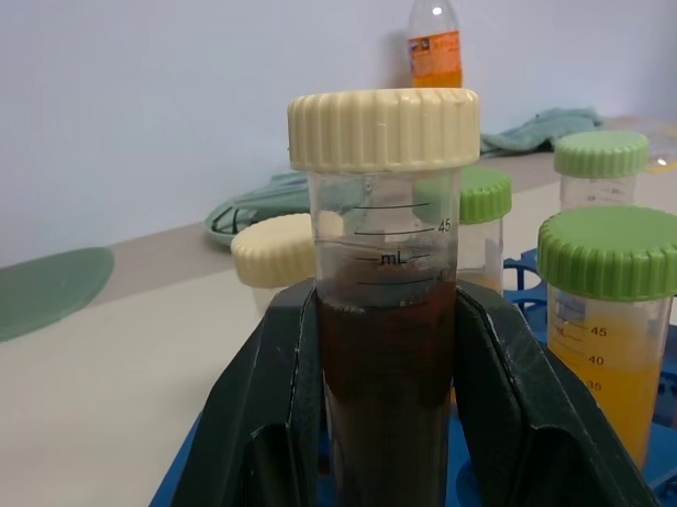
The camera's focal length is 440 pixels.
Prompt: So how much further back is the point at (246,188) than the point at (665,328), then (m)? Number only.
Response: 0.468

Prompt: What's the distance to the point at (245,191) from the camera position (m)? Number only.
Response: 0.574

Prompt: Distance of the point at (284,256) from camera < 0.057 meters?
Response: No.

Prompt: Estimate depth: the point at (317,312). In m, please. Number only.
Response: 0.085

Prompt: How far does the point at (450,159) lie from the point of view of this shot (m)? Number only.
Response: 0.069

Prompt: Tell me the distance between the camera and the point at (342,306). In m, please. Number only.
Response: 0.078

